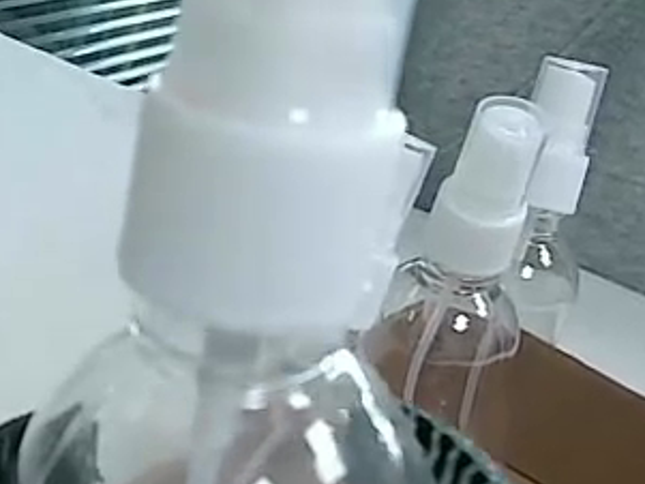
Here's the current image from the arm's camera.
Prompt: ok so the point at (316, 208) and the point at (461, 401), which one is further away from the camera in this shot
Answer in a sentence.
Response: The point at (461, 401) is the more distant one.

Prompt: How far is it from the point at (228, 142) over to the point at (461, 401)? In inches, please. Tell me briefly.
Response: Estimated: 9.6 inches.

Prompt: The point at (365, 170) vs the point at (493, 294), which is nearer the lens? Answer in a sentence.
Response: Pretty sure it's the point at (365, 170).

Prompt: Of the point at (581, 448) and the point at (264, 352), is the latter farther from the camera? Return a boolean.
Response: false

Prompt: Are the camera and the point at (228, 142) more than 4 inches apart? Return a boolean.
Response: false

